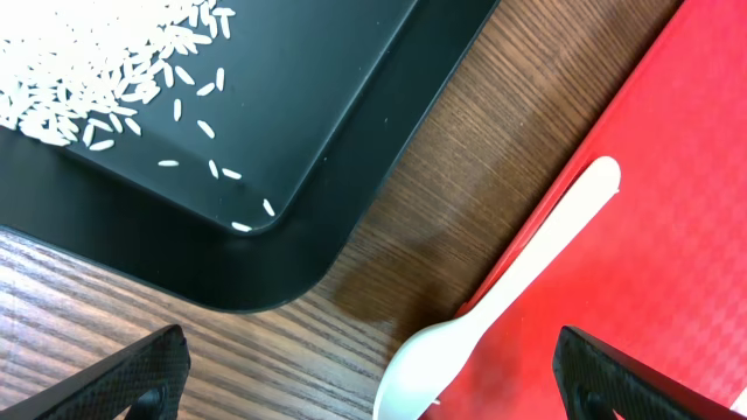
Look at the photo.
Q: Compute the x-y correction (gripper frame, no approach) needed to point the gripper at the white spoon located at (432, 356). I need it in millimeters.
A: 23 to the right and 44 down
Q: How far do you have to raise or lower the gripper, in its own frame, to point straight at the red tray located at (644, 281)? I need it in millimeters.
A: 59 down
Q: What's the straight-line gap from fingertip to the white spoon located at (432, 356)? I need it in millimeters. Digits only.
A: 62
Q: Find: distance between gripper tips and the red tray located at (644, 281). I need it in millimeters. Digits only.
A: 197
